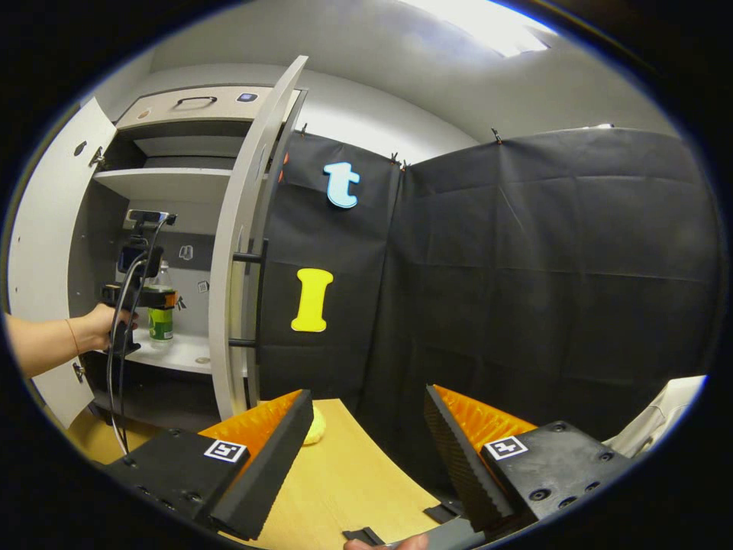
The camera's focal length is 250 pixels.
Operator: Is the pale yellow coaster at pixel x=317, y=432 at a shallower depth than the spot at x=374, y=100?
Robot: Yes.
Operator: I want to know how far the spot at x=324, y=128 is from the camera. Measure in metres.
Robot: 1.137 metres.
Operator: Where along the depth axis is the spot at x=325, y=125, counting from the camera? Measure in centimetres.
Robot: 114.4 centimetres.
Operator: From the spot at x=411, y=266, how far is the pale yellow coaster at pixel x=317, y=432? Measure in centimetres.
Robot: 88.2 centimetres.
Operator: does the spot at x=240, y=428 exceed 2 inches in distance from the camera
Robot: Yes.
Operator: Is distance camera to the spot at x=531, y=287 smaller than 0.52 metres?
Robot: No.
